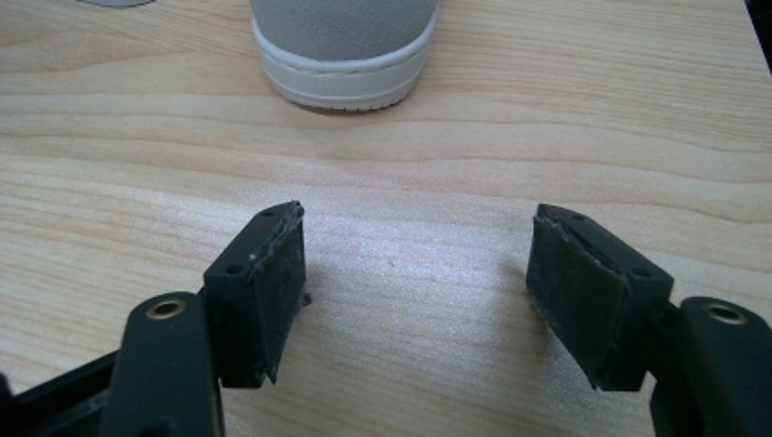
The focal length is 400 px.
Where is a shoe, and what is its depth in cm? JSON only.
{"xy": [345, 48], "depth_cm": 11.2}
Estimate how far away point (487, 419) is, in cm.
9.1
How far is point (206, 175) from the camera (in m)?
0.123
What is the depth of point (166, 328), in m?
0.054
